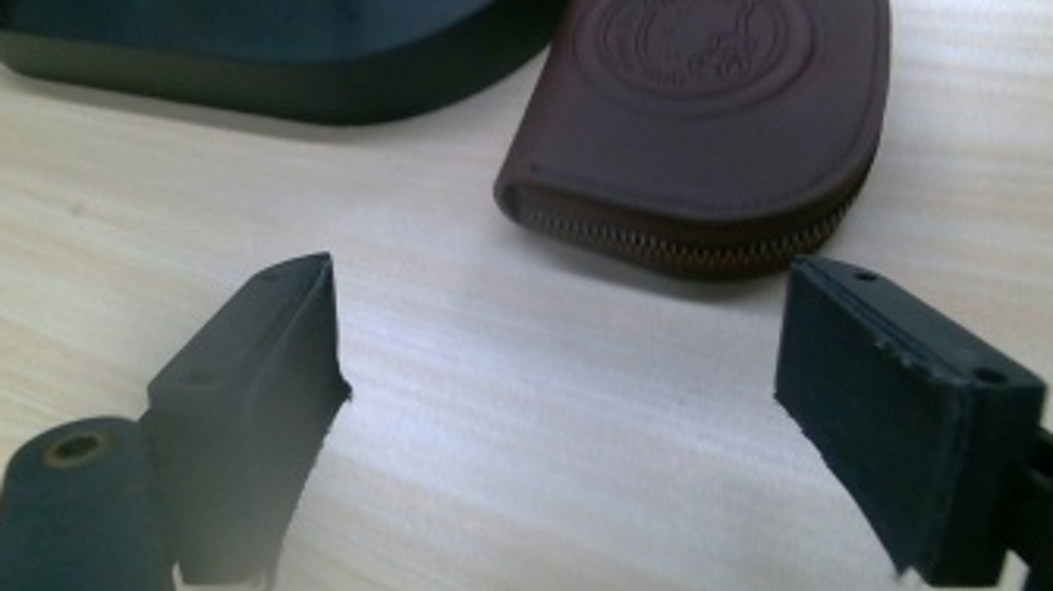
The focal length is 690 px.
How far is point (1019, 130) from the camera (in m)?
0.172
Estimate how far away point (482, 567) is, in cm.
14.7
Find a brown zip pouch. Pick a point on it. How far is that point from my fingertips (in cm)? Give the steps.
Where the fingertips would meet: at (552, 294), depth ≈ 11.2 cm
Brown zip pouch: at (693, 152), depth ≈ 15.8 cm
Ahead = object depth − fingertip depth = 15.8 − 11.2 = 4.6 cm
Right of the fingertips ≈ 3.6 cm
Down from the fingertips ≈ -3.0 cm
Distance = √(ahead² + right² + down²) = √(4.6² + 3.6² + (-3.0)²) = 6.6 cm
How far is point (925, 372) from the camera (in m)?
0.068
